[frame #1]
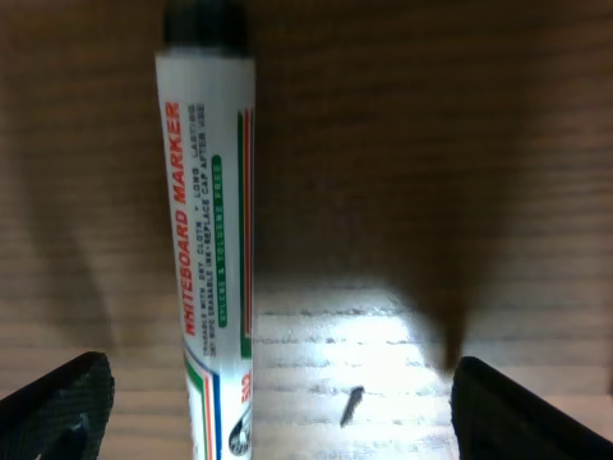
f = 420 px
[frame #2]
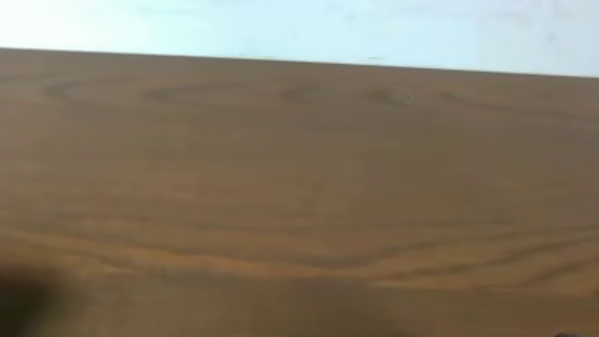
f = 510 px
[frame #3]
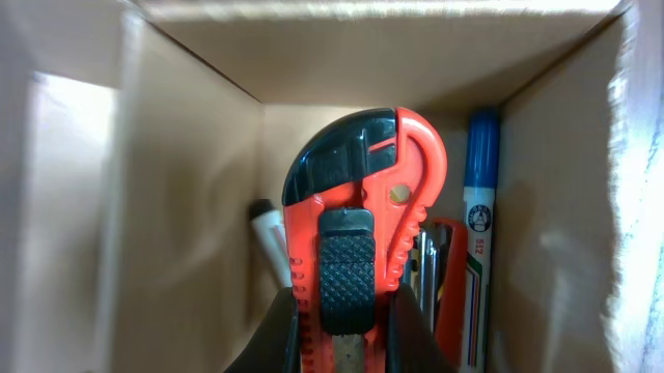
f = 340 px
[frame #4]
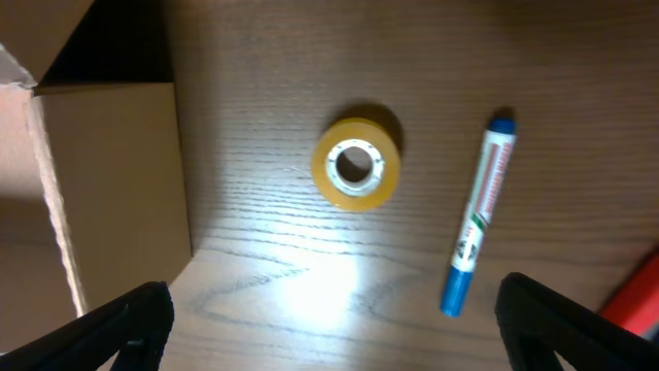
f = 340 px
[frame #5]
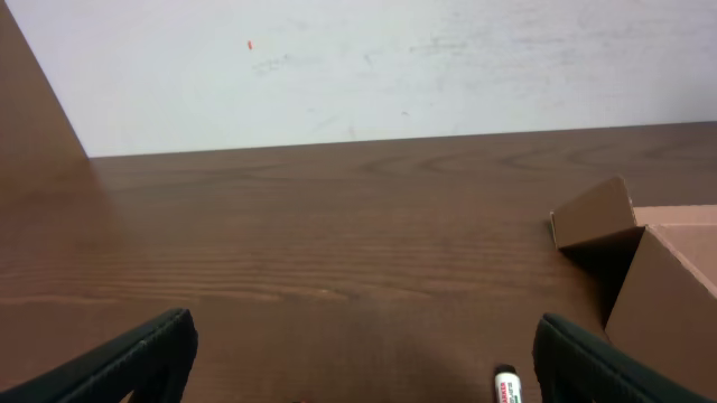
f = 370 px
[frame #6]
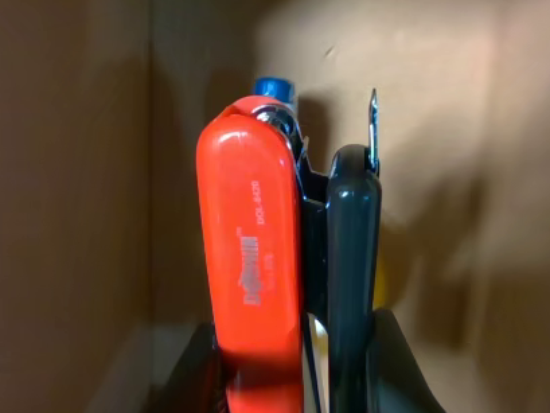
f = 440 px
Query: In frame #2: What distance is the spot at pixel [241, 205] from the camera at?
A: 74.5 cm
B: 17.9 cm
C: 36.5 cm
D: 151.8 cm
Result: C
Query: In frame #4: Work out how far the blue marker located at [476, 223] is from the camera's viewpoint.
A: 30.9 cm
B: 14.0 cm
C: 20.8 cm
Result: C
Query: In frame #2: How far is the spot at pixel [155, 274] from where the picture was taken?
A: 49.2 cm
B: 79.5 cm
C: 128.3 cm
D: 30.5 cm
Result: D
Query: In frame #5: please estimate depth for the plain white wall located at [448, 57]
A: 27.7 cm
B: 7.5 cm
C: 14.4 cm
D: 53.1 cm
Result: D
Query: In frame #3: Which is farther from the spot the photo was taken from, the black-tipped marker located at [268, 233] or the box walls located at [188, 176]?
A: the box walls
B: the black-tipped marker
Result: B
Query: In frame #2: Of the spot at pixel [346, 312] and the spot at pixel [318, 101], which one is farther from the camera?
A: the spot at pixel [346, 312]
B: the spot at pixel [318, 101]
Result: B
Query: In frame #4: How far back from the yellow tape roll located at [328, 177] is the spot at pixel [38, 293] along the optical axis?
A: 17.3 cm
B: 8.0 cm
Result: B
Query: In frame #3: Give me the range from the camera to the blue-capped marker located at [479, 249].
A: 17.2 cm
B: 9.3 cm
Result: A
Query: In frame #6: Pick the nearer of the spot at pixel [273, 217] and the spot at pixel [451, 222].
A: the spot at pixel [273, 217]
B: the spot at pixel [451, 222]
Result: A
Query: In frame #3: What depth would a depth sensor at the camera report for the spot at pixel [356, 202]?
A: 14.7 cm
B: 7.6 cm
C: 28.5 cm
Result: B
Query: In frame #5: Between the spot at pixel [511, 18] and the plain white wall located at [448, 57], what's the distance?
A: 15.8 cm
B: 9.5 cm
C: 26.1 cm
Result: B
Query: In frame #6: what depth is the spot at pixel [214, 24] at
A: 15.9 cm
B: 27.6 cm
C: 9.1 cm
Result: A
